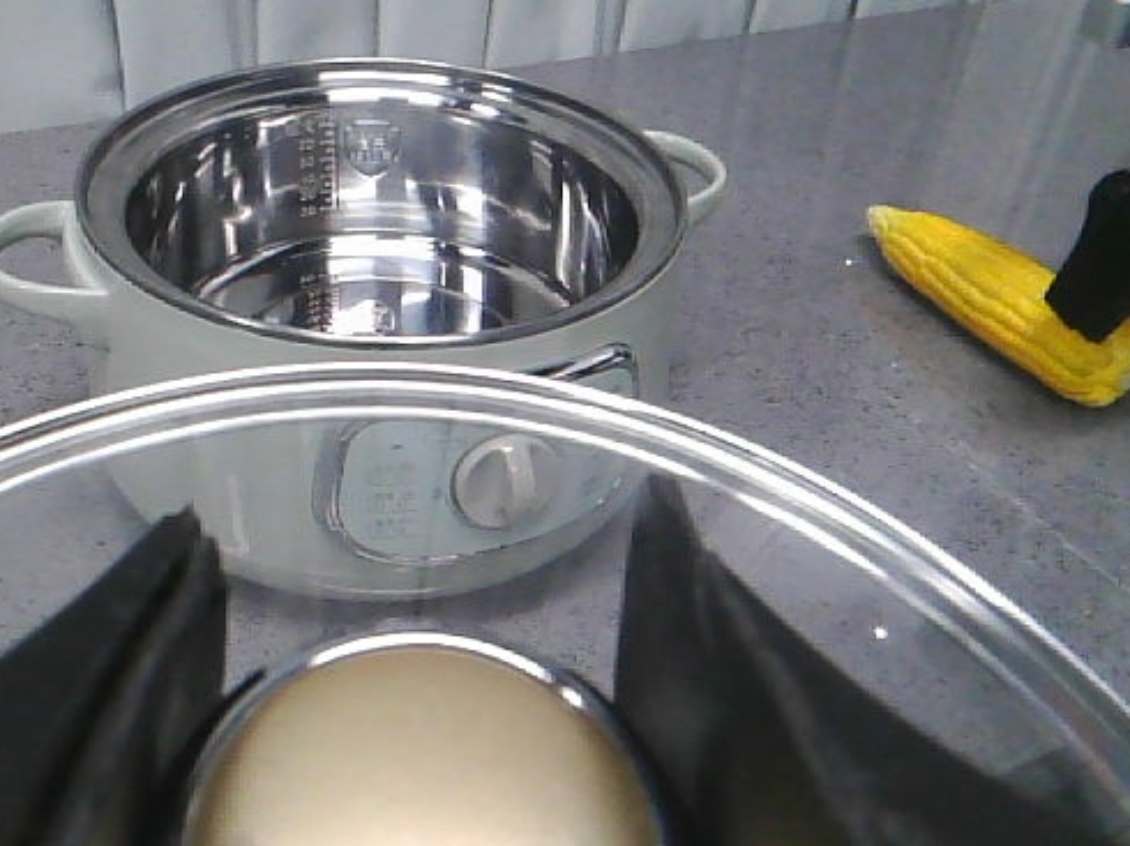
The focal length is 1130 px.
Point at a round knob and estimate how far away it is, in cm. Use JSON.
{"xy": [508, 478], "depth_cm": 35.6}
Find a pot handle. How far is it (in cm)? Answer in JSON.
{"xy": [79, 305], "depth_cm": 39.1}
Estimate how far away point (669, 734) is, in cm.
10.5
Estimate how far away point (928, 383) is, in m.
0.581
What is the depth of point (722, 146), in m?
0.806
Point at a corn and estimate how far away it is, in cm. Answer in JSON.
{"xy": [985, 282], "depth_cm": 59.2}
